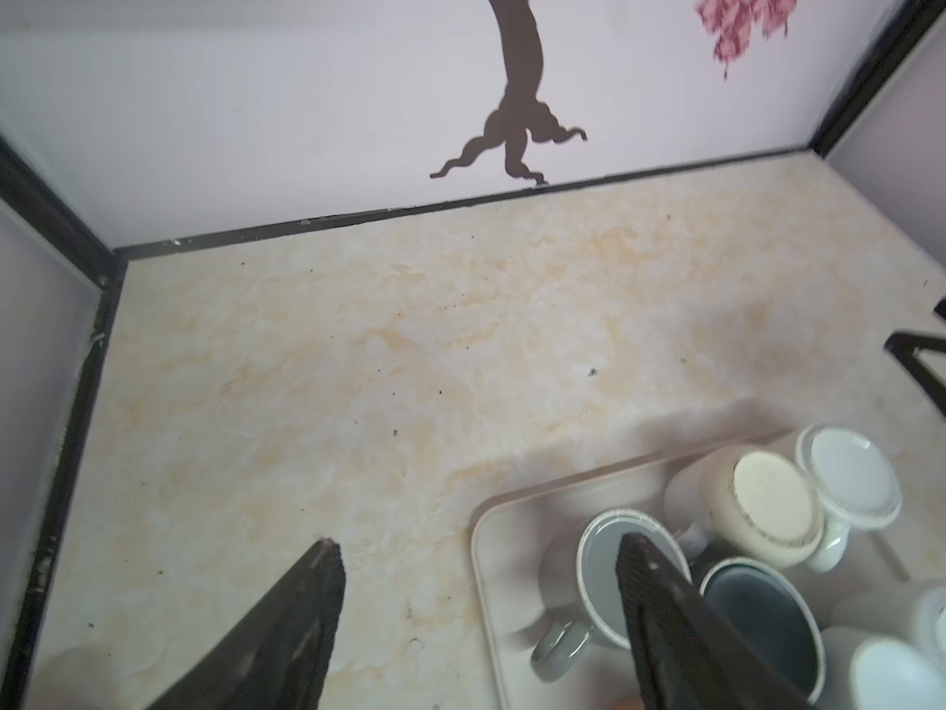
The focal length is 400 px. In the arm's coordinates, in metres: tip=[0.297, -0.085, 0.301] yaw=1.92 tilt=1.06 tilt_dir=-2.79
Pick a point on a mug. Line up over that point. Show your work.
Mug: at (579, 585)
Spot straight below the gripper: (475, 610)
Gap right in the picture: about 0.066 m
Gap up in the picture: about 0.009 m
Picture right, in the arm's axes = (cos(yaw), sin(yaw)) = (cos(1.92), sin(1.92)) = (-0.342, 0.940)
Picture up, in the arm's axes = (-sin(yaw), cos(yaw)) = (-0.940, -0.342)
Move = gap right * picture right + gap up * picture up = 0.066 * (-0.342, 0.940) + 0.009 * (-0.940, -0.342) = (-0.031, 0.059) m
Goal = tip + move = (0.297, -0.085) + (-0.031, 0.059) = (0.266, -0.026) m
Distance to move = sqrt((-0.031)^2 + 0.059^2) = 0.067 m
Lined up to begin with (within 0.02 m)? 0.067 >= 0.02, so no
